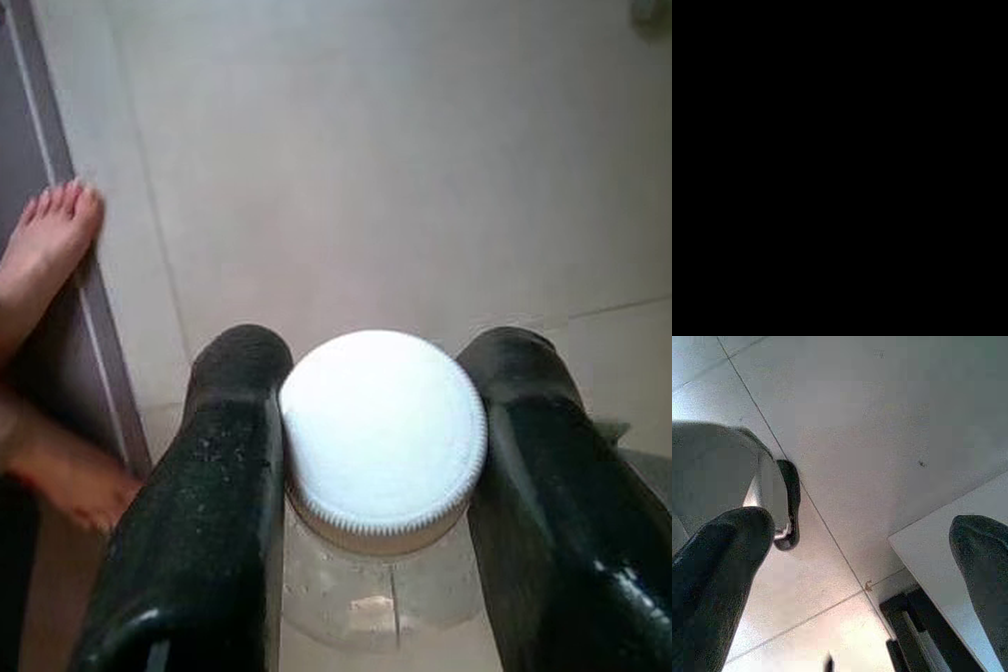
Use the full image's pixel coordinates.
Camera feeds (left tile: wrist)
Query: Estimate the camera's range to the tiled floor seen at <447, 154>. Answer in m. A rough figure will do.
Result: 0.64 metres.
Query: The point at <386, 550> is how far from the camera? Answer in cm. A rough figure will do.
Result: 8 centimetres.
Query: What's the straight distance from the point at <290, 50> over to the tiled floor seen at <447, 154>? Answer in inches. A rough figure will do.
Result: 8 inches.
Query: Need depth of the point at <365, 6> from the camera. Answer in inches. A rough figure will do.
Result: 26 inches.
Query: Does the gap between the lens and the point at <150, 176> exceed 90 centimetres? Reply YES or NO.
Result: NO.
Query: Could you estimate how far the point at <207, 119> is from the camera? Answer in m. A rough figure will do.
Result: 0.68 metres.
